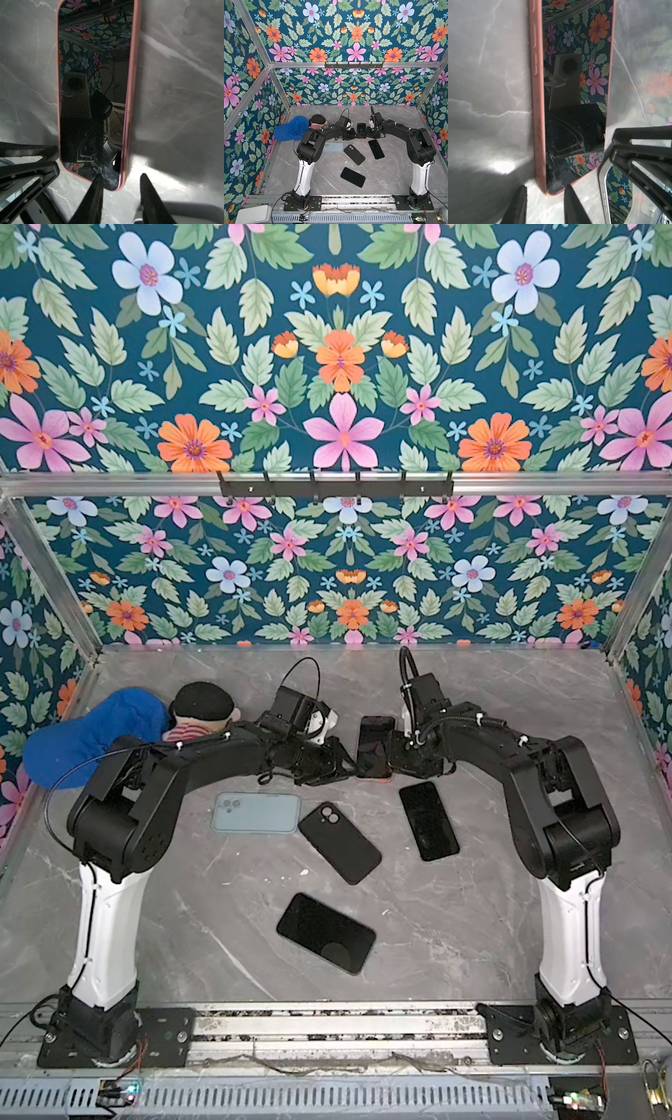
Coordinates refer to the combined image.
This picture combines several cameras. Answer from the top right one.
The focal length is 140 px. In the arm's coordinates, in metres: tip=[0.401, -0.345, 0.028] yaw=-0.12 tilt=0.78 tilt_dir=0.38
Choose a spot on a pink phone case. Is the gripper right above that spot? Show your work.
Pink phone case: pixel (536, 70)
Spot straight below the gripper: (545, 194)
Error right in the picture ~ -0.005 m
Error up in the picture ~ 0.074 m
Picture right, in the arm's axes = (cos(yaw), sin(yaw)) = (cos(-0.12), sin(-0.12)) = (0.993, -0.120)
Picture up, in the arm's axes = (-sin(yaw), cos(yaw)) = (0.120, 0.993)
Move = error right * picture right + error up * picture up = -0.005 * (0.993, -0.120) + 0.074 * (0.120, 0.993) = (0.004, 0.074) m
Goal = tip + move = (0.401, -0.345) + (0.004, 0.074) = (0.405, -0.271) m
Length of the move = sqrt(0.004**2 + 0.074**2) = 0.074 m
Lined up (within 0.02 m)? 0.074 >= 0.02, so no
